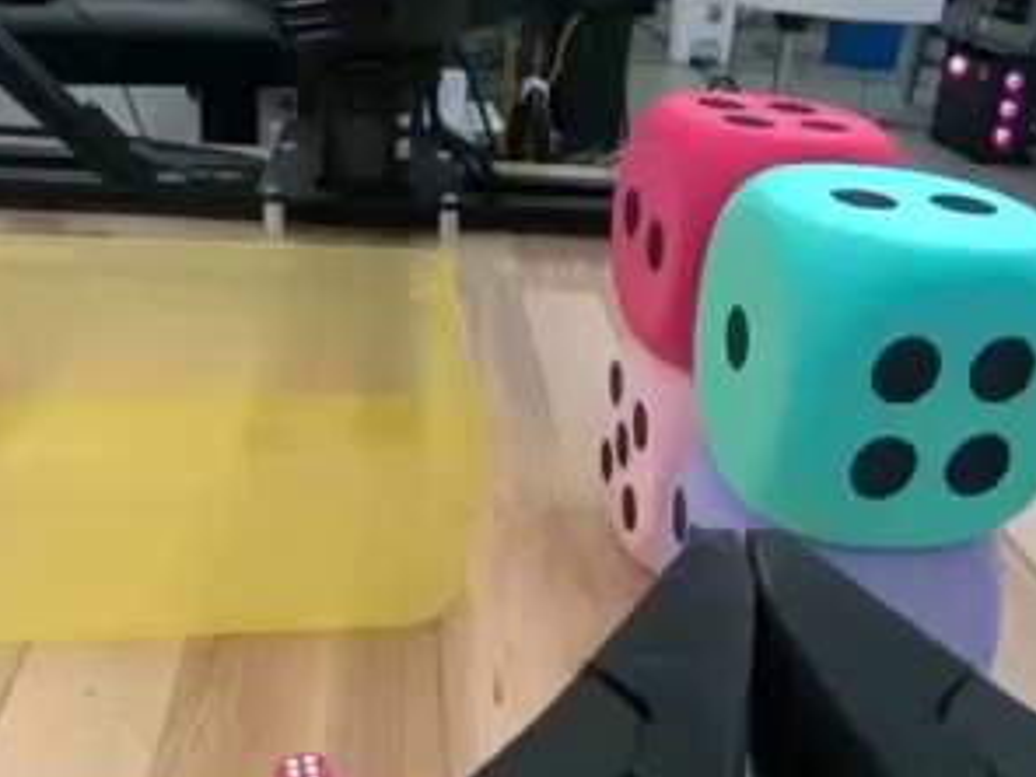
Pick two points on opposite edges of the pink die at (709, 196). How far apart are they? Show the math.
Real size ≈ 9.0 cm
Edges: (615, 289), (805, 103)
Size in the image = √((805 − 615)² + (289 − 103)²) = 266 px
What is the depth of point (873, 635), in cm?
8.0
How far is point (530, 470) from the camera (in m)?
0.47
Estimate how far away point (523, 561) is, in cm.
40.6
